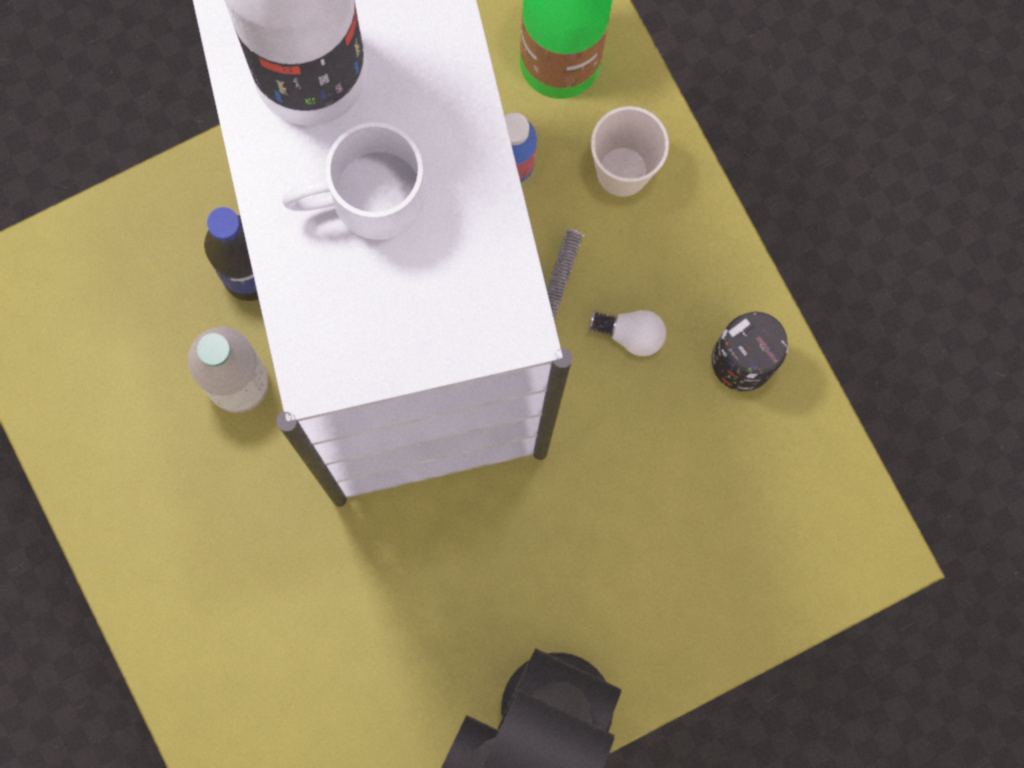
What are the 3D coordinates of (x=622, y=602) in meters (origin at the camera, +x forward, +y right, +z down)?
(2.133, 0.114, 0.226)

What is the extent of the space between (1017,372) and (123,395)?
1.315 m

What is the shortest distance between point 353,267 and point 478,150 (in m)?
0.133

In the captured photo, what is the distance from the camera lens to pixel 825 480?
2156 millimetres

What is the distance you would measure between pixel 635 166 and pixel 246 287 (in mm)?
434

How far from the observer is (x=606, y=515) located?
2.147m

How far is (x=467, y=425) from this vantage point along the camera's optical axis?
1853 mm

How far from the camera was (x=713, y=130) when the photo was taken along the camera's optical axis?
291.4 centimetres

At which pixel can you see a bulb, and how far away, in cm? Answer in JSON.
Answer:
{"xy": [632, 330], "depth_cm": 213.3}

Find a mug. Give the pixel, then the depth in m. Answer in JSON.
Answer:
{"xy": [368, 182], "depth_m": 1.585}

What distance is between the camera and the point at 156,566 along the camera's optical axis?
2.132 metres

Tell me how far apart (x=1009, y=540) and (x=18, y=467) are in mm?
1360

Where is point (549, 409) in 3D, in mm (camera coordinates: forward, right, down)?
(1792, 33, 22)

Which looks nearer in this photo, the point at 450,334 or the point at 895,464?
the point at 450,334

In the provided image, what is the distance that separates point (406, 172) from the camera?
1587 mm

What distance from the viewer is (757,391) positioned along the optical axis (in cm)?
217.0

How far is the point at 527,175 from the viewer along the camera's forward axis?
2.189m

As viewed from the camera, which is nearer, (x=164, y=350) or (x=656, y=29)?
(x=164, y=350)

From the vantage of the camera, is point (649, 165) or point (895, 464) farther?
point (895, 464)
